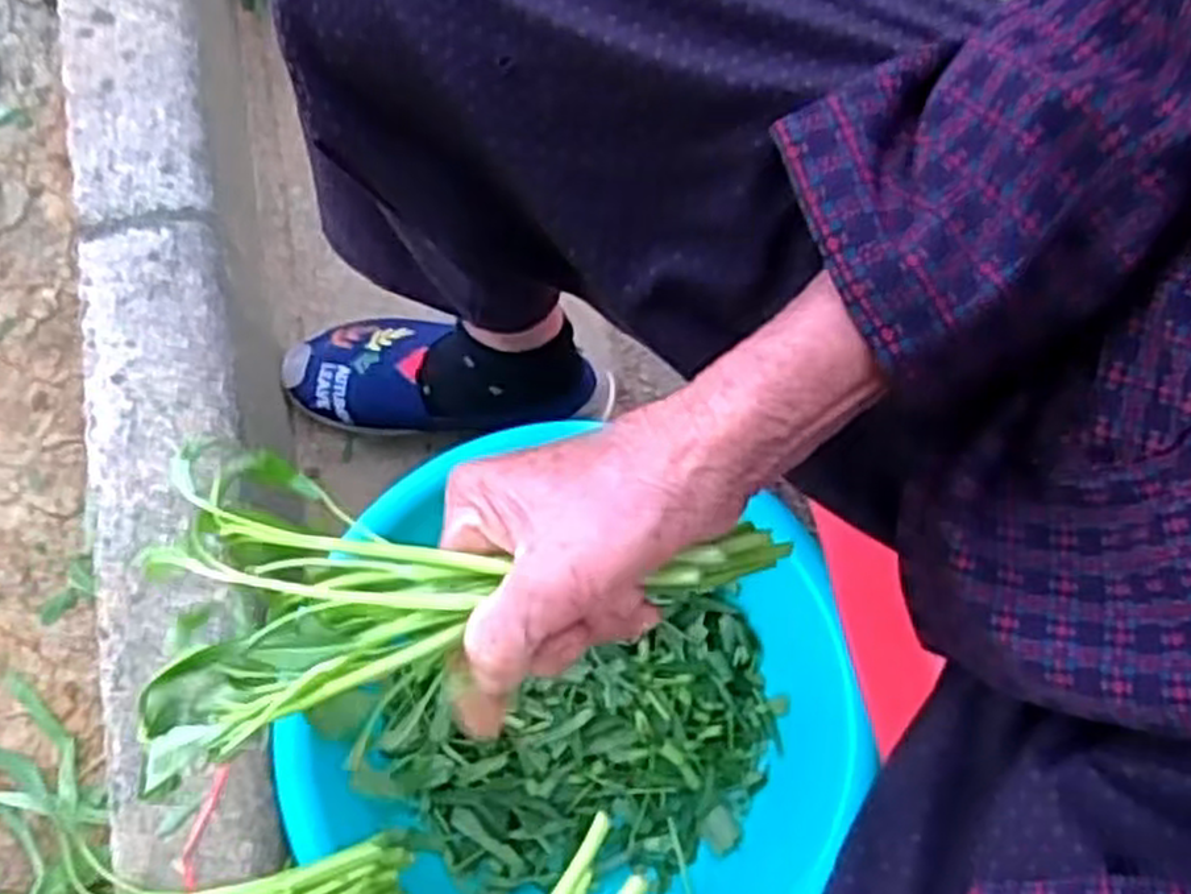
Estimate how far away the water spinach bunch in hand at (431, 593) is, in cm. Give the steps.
Edges: (143, 782), (792, 548)
Physical size ~ 23.1 cm
Apparent size = sqrt((792 - 143)**2 + (782 - 548)**2) = 690 px
Focal length ~ 990 px
Distance from the camera = focal length * physical size / apparent size = 990 * 23.1 / 690 = 33.1 cm
